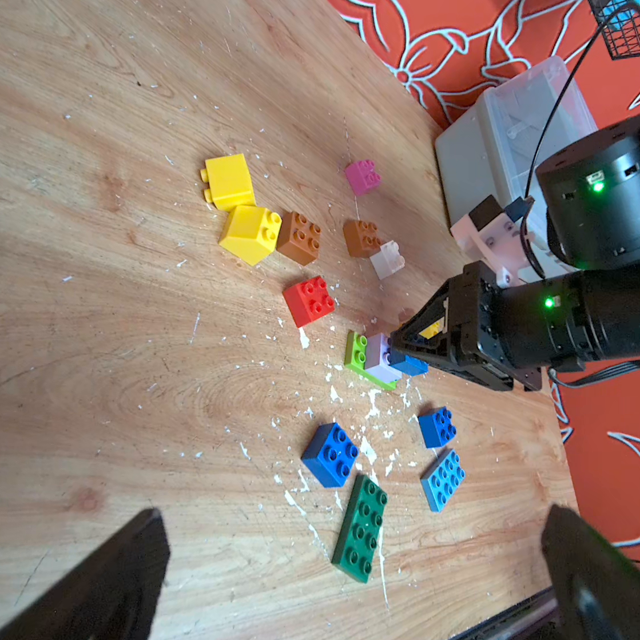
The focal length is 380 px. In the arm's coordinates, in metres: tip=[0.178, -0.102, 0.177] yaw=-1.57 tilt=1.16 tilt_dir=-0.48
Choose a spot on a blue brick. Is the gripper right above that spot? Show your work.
Blue brick: at (329, 458)
Spot straight below the gripper: (118, 523)
Offset right in the picture ≈ 0.125 m
Offset up in the picture ≈ 0.039 m
Picture right, in the arm's axes = (cos(yaw), sin(yaw)) = (cos(-1.57), sin(-1.57)) = (0.001, -1.000)
Picture up, in the arm's axes = (-sin(yaw), cos(yaw)) = (1.000, 0.001)
Move = offset right · picture right + offset up · picture up = 0.125 · (0.001, -1.000) + 0.039 · (1.000, 0.001) = (0.039, -0.125) m
Goal = tip + move = (0.178, -0.102) + (0.039, -0.125) = (0.217, -0.227) m
Length of the move = √(0.039² + (-0.125)²) = 0.131 m
Lined up (within 0.02 m)? 0.131 ≥ 0.02, so no
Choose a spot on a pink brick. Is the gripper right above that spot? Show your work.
Pink brick: at (363, 177)
Spot straight below the gripper: (118, 523)
Offset right in the picture ≈ 0.167 m
Offset up in the picture ≈ 0.325 m
Picture right, in the arm's axes = (cos(yaw), sin(yaw)) = (cos(-1.57), sin(-1.57)) = (0.001, -1.000)
Picture up, in the arm's axes = (-sin(yaw), cos(yaw)) = (1.000, 0.001)
Move = offset right · picture right + offset up · picture up = 0.167 · (0.001, -1.000) + 0.325 · (1.000, 0.001) = (0.325, -0.167) m
Goal = tip + move = (0.178, -0.102) + (0.325, -0.167) = (0.503, -0.269) m
Length of the move = √(0.325² + (-0.167)²) = 0.365 m
Lined up (within 0.02 m)? 0.365 ≥ 0.02, so no
